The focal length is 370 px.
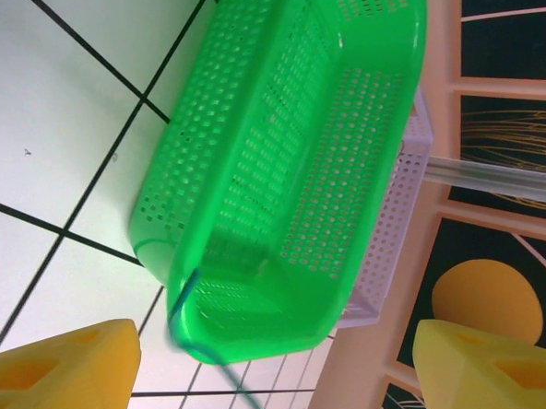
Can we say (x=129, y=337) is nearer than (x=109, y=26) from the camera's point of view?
Yes

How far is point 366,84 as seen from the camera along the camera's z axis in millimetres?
426

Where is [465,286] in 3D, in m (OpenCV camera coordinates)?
(0.372, 0.158, 0.702)

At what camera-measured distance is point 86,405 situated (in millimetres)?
70

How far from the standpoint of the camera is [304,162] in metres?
0.424

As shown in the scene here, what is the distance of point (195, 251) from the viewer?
0.576ft

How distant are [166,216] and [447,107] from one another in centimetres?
58.5

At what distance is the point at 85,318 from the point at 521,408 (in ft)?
0.836

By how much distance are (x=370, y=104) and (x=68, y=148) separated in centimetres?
32.4

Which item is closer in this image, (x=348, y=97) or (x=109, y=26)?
(x=109, y=26)

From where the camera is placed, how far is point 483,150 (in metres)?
0.702

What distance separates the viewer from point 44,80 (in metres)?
0.192

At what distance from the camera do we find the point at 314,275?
393 millimetres

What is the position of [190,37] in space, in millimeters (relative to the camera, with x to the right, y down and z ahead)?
(-60, -122, 263)

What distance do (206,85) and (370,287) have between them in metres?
0.490

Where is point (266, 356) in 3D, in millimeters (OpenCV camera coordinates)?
(-5, 111, 264)

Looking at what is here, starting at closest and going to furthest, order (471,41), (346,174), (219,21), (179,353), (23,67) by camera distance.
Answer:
1. (23,67)
2. (219,21)
3. (179,353)
4. (346,174)
5. (471,41)

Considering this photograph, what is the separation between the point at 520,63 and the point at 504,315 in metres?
0.435

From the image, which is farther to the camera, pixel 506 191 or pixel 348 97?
pixel 506 191

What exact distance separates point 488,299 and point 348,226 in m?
0.453

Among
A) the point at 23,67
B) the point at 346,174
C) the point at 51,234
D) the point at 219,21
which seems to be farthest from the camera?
the point at 346,174

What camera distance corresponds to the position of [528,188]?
70.8 cm

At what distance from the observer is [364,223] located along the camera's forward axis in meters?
0.395
